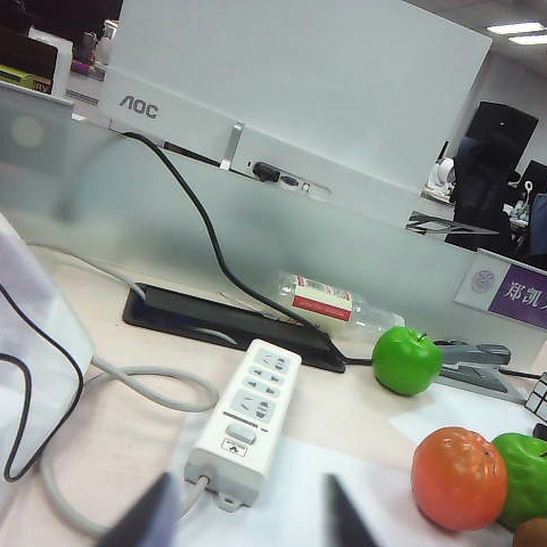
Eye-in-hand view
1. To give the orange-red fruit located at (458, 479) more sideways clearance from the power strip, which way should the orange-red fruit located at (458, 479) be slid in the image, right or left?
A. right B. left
A
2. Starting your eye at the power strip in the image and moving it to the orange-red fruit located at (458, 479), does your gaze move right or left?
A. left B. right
B
